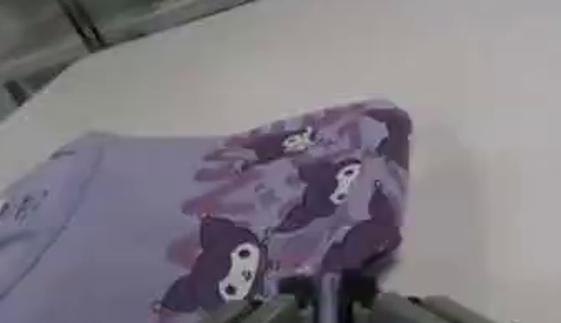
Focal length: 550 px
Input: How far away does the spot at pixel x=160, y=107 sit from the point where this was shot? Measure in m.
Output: roughly 0.535 m
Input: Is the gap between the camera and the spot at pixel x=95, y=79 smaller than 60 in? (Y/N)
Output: Y
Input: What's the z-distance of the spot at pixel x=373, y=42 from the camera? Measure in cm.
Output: roughly 43.6 cm
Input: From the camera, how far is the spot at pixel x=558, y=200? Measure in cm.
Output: roughly 22.0 cm
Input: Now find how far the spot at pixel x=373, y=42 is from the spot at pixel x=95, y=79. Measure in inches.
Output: roughly 17.3 in
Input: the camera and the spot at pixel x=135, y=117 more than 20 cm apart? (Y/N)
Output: Y
